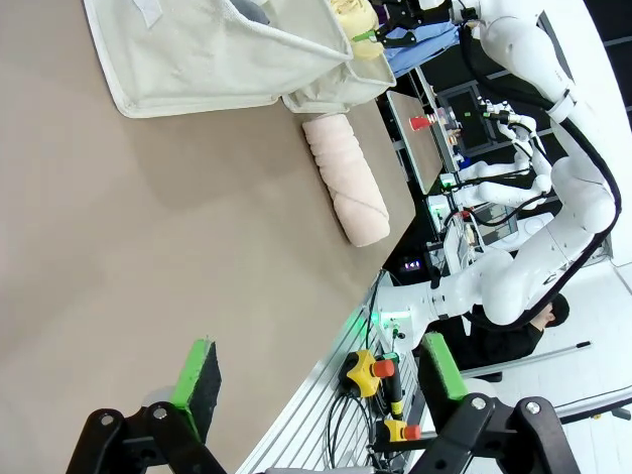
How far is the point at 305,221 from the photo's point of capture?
494mm

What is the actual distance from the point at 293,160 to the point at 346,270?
0.184 meters

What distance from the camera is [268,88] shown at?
15.68 inches

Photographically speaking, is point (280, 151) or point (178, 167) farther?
point (280, 151)

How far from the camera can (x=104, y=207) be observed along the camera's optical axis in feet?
0.795

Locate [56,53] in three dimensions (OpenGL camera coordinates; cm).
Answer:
(-21.2, 15.2, -21.8)

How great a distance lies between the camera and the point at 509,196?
178.1cm

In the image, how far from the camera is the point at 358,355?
2.510 feet

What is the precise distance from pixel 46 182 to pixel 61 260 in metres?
0.056

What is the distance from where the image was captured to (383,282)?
1.057 metres

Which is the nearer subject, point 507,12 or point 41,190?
point 41,190

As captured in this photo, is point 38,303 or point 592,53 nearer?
point 38,303

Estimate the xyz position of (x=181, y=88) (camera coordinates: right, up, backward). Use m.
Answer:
(-0.113, 0.126, -0.278)

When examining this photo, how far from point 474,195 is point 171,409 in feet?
6.731

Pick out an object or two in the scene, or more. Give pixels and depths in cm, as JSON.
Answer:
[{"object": "pale peach towel", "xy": [345, 179], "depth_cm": 55.0}, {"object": "baskets", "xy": [215, 57], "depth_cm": 25.4}]

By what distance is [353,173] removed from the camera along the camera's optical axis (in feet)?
1.802

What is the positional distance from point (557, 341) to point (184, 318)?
3603 mm

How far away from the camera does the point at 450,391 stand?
0.107 metres
